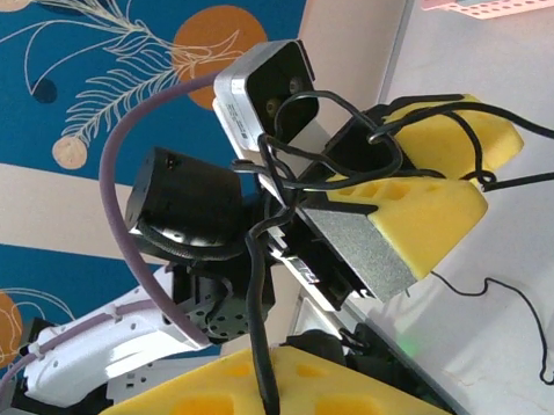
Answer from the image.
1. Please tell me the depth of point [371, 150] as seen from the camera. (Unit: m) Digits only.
0.234
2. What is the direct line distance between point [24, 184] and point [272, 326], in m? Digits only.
0.488
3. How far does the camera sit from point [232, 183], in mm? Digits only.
284
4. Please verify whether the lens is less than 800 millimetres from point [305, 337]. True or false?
true
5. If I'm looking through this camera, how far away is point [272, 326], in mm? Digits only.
859
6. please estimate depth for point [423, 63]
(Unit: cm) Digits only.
62.0
